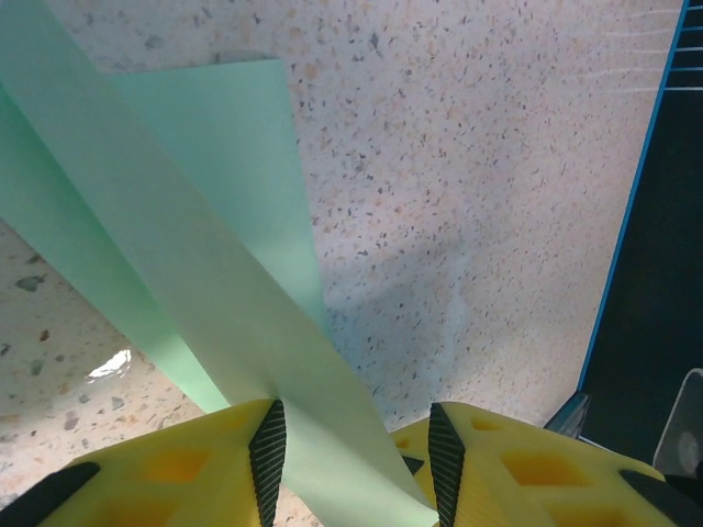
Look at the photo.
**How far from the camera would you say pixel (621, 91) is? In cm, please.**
About 31.7 centimetres.

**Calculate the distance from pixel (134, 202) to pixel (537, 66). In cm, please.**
Around 20.3 centimetres, point to point.

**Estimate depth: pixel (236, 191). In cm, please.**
Approximately 11.1 centimetres.

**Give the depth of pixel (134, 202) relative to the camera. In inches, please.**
Pixel (134, 202) sits about 3.5 inches away.

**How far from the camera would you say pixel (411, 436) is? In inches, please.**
6.0 inches from the camera.

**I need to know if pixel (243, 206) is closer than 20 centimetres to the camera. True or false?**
true

